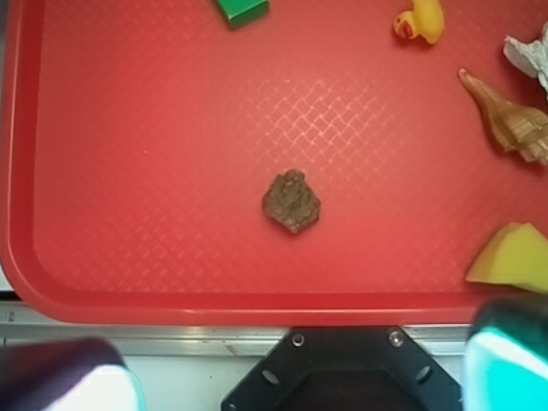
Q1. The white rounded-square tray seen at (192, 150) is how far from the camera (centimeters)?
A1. no white rounded-square tray in this image

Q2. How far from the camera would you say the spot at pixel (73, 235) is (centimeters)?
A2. about 30.0 centimeters

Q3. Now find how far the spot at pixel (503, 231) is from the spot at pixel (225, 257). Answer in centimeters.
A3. about 18.0 centimeters

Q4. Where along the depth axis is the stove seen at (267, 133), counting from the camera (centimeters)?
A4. stove not found

